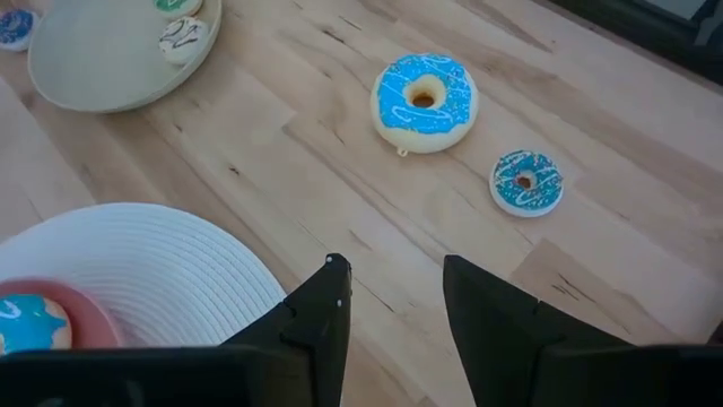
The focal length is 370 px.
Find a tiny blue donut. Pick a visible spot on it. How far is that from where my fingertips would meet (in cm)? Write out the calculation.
Where the fingertips would meet: pixel (397, 269), depth ~ 10.9 cm
Tiny blue donut: pixel (525, 179), depth ~ 25.8 cm
Forward = object depth - fingertip depth = 25.8 - 10.9 = 14.9 cm
Right of the fingertips ~ 10.5 cm
Down from the fingertips ~ -3.8 cm
Distance = sqrt(forward**2 + right**2 + down**2) = sqrt(14.9**2 + 10.5**2 + (-3.8)**2) = 18.6 cm
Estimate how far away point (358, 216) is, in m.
0.278
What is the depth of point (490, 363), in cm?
7.6
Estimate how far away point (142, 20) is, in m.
0.381
